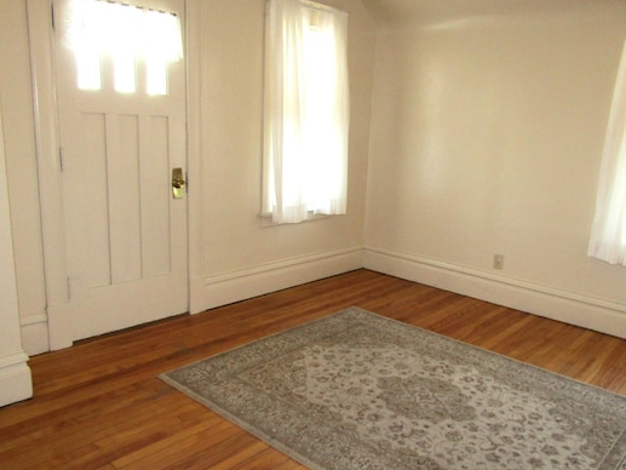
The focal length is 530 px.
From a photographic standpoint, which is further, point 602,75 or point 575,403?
point 602,75

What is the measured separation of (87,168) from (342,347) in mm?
2012

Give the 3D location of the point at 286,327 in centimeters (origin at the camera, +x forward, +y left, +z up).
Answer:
(393, 19, -69)

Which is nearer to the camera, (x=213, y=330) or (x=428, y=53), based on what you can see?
(x=213, y=330)

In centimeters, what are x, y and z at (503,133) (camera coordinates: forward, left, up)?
(449, -163, 87)

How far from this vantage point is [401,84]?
5.13 metres

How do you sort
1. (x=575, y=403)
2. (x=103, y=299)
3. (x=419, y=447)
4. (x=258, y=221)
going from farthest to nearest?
(x=258, y=221) > (x=103, y=299) > (x=575, y=403) > (x=419, y=447)

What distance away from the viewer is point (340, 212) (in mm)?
4964

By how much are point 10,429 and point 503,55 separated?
430 cm

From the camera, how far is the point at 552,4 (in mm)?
4004

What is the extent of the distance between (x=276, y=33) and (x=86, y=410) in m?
3.00

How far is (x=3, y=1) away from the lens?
294 cm

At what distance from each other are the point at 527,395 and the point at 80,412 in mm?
2465

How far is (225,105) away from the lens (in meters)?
4.07

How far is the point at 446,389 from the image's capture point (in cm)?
310

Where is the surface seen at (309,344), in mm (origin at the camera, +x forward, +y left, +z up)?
(3635, 23, -752)

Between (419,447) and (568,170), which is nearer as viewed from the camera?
(419,447)

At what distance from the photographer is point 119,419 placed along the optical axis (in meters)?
2.69

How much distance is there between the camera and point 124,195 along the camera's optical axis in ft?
11.8

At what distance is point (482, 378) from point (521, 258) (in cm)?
161

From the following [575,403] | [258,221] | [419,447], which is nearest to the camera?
[419,447]

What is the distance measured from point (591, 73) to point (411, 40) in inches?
67.0

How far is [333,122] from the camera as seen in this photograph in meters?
4.78
